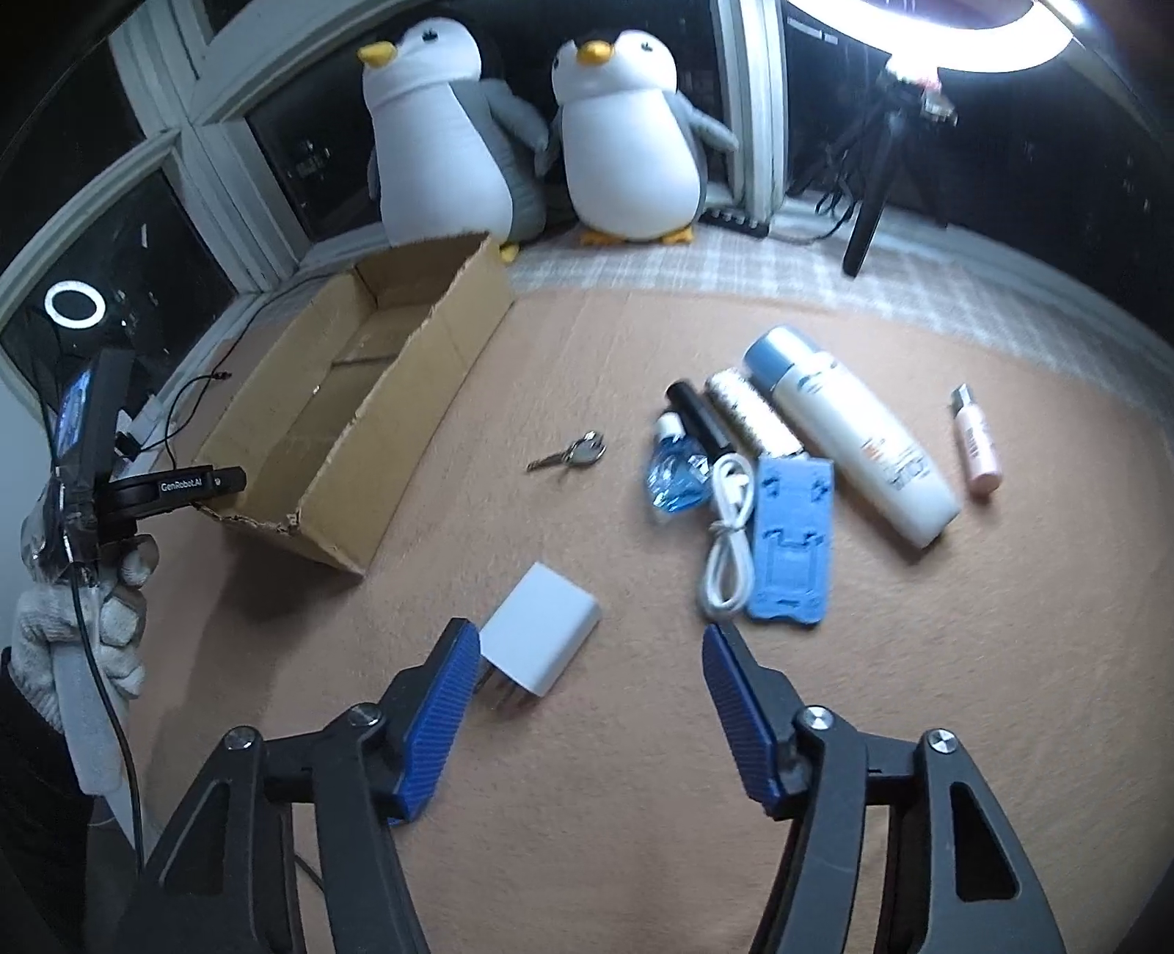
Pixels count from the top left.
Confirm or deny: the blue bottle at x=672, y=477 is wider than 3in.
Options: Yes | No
No

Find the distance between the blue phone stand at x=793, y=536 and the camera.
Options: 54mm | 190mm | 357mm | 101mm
190mm

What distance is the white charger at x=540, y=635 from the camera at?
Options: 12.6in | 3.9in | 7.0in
7.0in

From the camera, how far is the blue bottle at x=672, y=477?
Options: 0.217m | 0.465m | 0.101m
0.217m

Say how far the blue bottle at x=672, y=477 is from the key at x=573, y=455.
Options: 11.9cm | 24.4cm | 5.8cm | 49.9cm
5.8cm

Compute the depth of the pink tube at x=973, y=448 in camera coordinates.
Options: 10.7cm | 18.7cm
18.7cm

